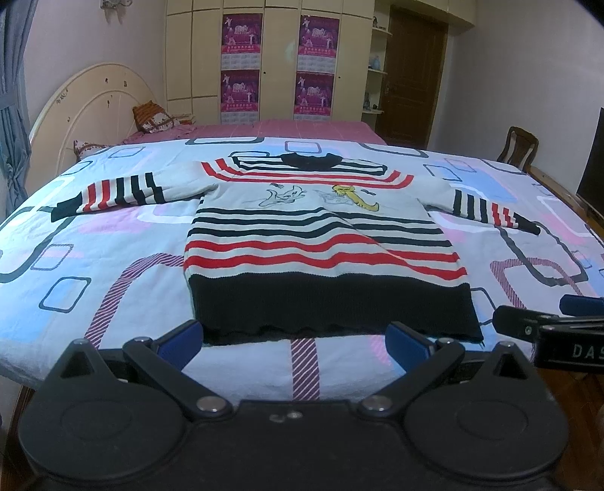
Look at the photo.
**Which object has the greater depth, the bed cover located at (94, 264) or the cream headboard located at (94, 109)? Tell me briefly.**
The cream headboard, by depth.

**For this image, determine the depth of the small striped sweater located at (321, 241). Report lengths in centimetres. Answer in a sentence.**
It's 37 cm away.

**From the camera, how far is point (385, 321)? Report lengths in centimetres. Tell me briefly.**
Looks like 27 cm.

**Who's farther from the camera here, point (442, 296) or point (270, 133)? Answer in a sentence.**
Point (270, 133), it's more distant.

